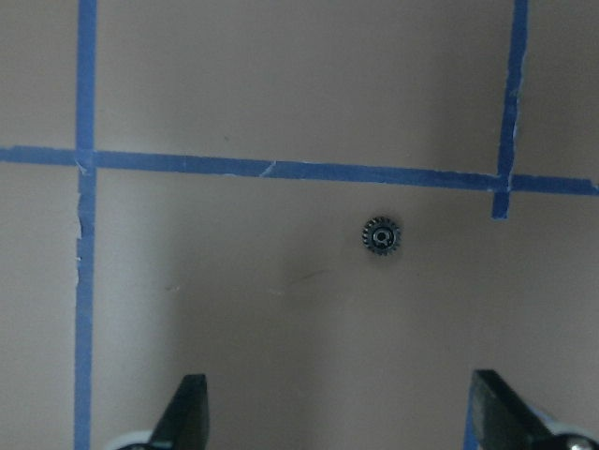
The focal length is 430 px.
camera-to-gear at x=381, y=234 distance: 256 mm.
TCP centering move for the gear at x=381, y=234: Right 34 mm; up 41 mm.
